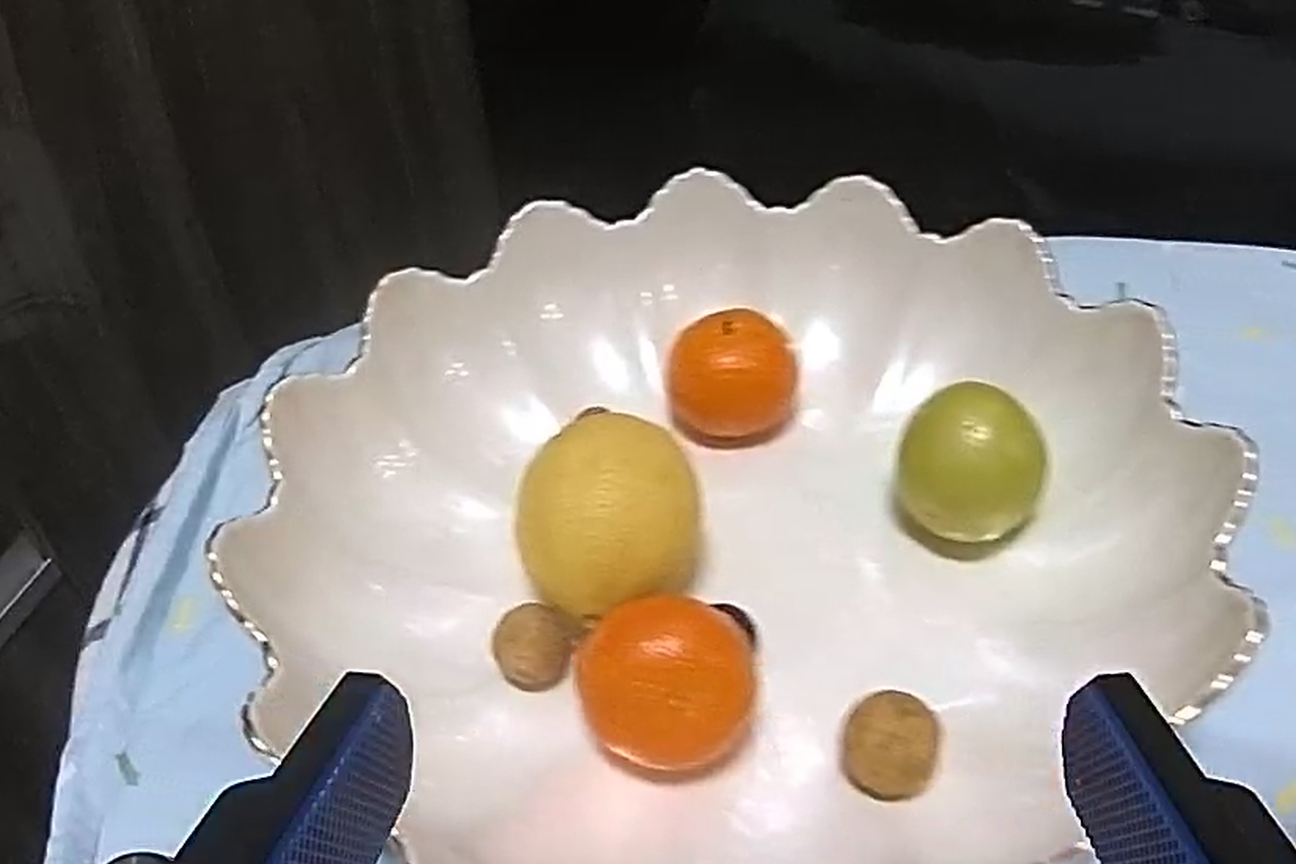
Prompt: The white scalloped bowl at x=1125, y=395 is the goal: which vertical direction on screen gets the black built-in appliance at x=951, y=33 there?
Response: down

Prompt: Relative to the lemon at x=607, y=514, where is the white scalloped bowl at x=1125, y=395 along the camera's left/right, up/down and forward/back axes? Measure in millimetres.
Response: right: 156 mm; up: 33 mm; forward: 33 mm

Prompt: State which way the black built-in appliance at x=951, y=33 must move sideways for it to be horizontally centred in the photo.
Response: left

Prompt: From the camera's view, to reach the lemon at x=607, y=514, which way must the green fruit at x=968, y=459 travel horizontally?
Response: left

Prompt: If the fingers spread to 20 mm, is the green fruit at x=968, y=459 narrow enough for them? Yes or no?
Response: no

Prompt: If someone dragged the black built-in appliance at x=951, y=33 to the green fruit at x=968, y=459, would that drag bring the object closer to the camera or farther from it?
Response: closer

